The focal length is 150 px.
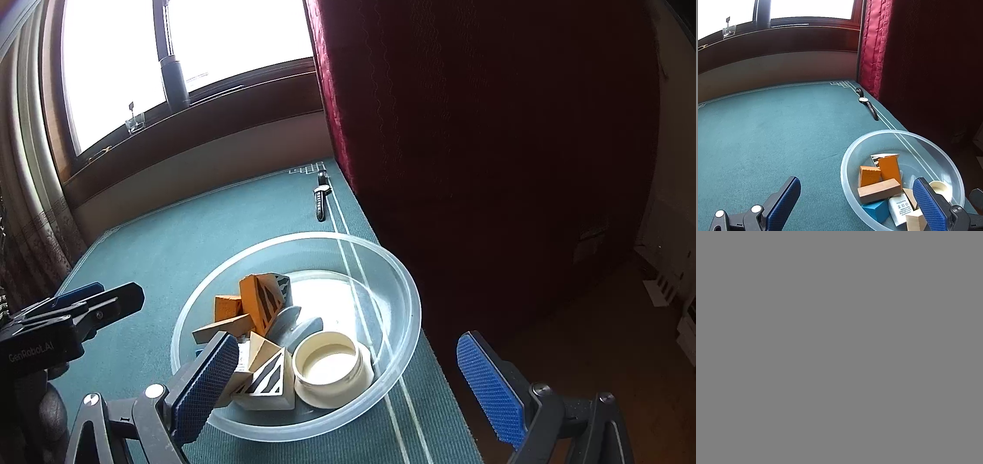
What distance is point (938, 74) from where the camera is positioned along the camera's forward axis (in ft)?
1.665

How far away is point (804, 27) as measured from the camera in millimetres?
524

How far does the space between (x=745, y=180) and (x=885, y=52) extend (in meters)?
0.488

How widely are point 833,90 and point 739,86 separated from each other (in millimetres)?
425

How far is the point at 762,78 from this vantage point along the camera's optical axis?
56.2 cm

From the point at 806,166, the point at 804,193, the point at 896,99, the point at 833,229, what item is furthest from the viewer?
the point at 896,99

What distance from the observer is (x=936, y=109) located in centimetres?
61.8

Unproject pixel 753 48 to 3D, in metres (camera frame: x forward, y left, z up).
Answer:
(0.489, 0.365, 0.292)

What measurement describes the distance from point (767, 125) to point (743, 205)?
207 mm

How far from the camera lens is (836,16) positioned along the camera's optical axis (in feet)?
2.187

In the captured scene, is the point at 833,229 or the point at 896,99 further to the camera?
the point at 896,99

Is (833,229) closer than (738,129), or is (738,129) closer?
(833,229)

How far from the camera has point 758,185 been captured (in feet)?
0.646

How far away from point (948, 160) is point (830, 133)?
0.268 m

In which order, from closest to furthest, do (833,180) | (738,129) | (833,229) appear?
(833,229) < (833,180) < (738,129)

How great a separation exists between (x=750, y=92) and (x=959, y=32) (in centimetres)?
93.1

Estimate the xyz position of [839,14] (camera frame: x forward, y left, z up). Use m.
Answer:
(0.664, 0.021, 0.556)

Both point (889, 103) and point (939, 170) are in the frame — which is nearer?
point (939, 170)

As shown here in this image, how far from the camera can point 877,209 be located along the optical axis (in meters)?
0.160

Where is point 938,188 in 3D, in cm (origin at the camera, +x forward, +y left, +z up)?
(19.2, -17.1, -12.5)

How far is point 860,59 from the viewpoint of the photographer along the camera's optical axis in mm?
580

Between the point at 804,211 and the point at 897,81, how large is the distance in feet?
1.513

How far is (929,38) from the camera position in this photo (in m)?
0.411
